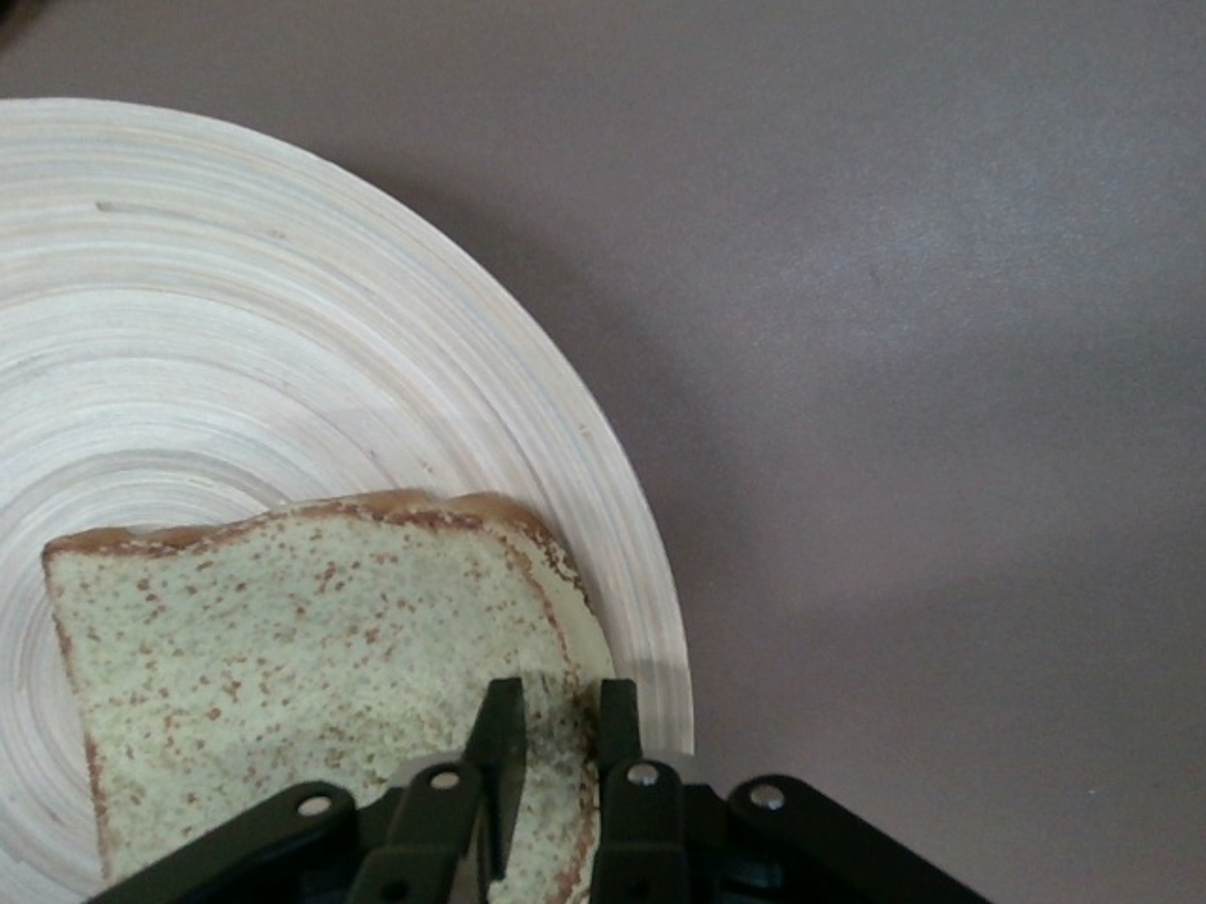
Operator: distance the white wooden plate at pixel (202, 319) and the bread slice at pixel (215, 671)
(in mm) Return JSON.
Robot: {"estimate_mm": 86}
